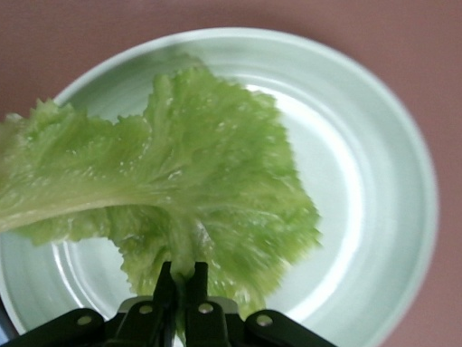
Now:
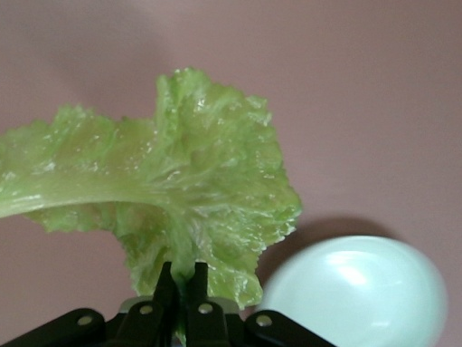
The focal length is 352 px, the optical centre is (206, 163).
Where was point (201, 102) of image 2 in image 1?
moved
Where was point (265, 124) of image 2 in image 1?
moved
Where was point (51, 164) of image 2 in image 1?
moved
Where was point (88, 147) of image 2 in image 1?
moved
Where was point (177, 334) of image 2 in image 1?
moved
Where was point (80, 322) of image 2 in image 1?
on the gripper
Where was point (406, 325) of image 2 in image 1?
[334, 322]
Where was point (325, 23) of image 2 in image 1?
out of view
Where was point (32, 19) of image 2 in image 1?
out of view
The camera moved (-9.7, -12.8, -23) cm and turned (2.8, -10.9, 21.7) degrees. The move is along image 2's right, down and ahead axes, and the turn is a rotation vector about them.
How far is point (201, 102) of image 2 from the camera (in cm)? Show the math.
Match in image 1: it moved, so can't triangulate
Estimated depth ≈ 13.5 cm
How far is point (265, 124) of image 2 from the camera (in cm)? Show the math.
Match in image 1: it moved, so can't triangulate
Estimated depth ≈ 14.3 cm
